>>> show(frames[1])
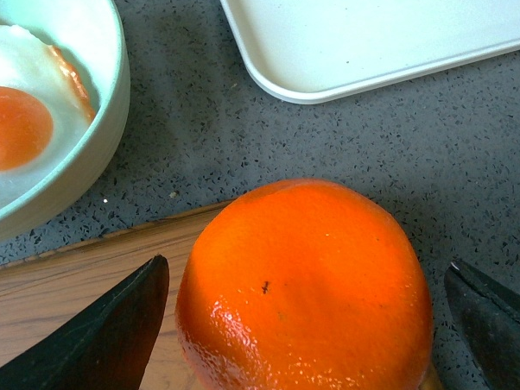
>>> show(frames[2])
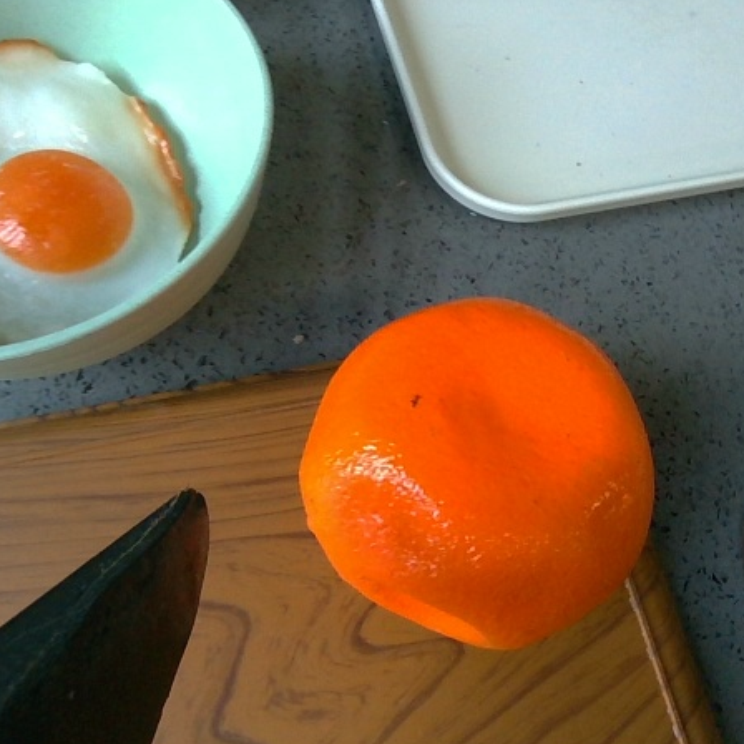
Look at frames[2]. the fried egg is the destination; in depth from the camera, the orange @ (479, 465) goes farther
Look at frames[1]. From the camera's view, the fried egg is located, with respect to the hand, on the left.
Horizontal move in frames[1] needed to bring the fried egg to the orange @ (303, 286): right.
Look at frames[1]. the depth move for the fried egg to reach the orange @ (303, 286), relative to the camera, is closer
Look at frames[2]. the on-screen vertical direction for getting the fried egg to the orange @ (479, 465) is down
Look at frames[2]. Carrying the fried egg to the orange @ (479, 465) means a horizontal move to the right in the frame.
